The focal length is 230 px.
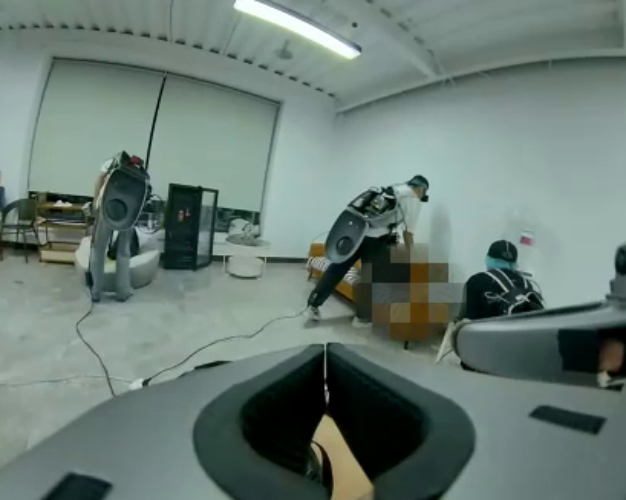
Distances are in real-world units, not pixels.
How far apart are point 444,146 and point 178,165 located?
3.406 metres

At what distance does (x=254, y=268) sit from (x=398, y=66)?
3084 millimetres

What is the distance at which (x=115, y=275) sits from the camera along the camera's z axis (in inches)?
68.04

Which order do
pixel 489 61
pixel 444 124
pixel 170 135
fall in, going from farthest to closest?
pixel 170 135, pixel 444 124, pixel 489 61

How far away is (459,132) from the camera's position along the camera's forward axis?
1919mm

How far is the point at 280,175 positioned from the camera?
3468mm

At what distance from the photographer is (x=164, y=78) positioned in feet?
7.948

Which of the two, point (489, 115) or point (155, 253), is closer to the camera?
point (489, 115)

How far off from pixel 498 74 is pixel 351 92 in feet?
7.162

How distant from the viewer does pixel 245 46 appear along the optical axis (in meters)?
2.244

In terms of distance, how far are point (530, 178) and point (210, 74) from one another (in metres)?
3.856

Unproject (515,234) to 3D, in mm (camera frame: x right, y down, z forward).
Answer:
(1496, -95, 1368)

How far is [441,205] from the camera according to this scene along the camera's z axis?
214.0 cm

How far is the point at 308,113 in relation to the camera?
337.6 centimetres

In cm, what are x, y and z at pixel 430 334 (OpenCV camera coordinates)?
(110.1, 81.0, 197.3)

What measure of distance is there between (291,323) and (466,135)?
8.087 ft

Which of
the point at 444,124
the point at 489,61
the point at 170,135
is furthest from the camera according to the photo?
the point at 170,135

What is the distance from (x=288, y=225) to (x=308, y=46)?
100.27 inches

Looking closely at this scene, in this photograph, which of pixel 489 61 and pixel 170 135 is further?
pixel 170 135

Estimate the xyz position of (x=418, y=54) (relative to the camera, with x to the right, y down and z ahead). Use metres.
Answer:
(1.033, -1.939, 1.707)

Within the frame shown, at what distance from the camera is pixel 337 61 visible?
236.8 cm

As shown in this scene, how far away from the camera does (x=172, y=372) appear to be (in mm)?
1160
